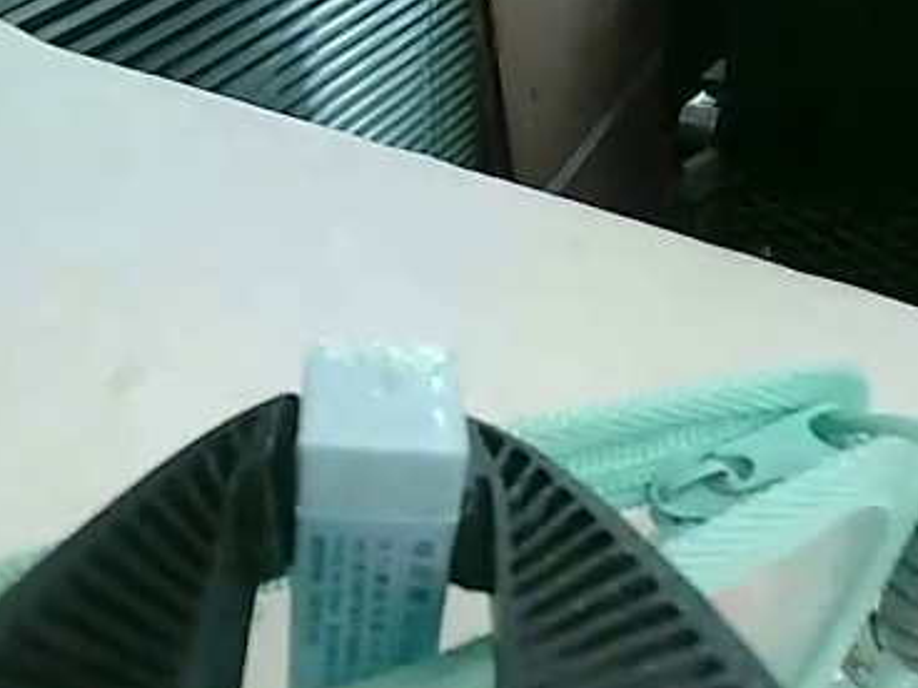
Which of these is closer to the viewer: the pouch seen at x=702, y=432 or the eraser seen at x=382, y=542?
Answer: The eraser.
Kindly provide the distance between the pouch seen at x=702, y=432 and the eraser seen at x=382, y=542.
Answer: Around 7.8cm.
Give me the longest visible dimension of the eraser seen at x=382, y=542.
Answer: Around 3.9cm.
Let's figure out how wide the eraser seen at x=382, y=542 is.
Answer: Around 1.7cm.
